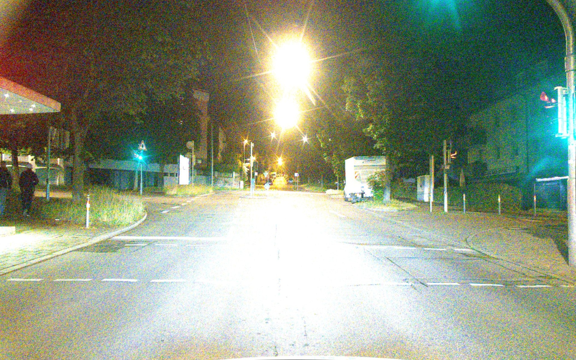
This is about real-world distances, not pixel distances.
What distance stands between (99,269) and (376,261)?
16.6 feet

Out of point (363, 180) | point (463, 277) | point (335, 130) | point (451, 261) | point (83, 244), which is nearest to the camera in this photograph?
point (463, 277)

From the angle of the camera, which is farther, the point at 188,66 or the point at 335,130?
the point at 335,130

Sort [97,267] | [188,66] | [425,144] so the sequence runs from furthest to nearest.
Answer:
[425,144] > [188,66] > [97,267]

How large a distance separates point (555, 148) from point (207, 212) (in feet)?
81.3

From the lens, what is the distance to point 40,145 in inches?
1616

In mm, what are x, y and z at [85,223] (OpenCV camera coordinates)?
(-6427, 1365, 14991)

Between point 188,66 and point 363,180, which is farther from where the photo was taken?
point 363,180

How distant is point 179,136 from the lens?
48740 millimetres

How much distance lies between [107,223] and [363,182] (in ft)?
65.2

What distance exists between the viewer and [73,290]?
676cm

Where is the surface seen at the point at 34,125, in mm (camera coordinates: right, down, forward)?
(-18971, -3631, 35612)

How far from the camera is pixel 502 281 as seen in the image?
767cm

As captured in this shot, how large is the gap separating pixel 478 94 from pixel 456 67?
3.84 m

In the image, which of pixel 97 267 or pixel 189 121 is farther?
pixel 189 121

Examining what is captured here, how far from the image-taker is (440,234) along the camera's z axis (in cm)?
1432

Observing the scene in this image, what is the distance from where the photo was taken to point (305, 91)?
45479 millimetres

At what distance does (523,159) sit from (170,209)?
27.7 m

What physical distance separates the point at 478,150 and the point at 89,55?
40.1 m

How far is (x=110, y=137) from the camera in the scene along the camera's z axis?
137 ft

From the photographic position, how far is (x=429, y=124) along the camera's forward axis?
2544 cm

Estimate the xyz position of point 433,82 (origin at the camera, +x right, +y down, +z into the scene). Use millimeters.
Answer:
(7281, -4696, 25142)

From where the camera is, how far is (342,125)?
42.6 metres
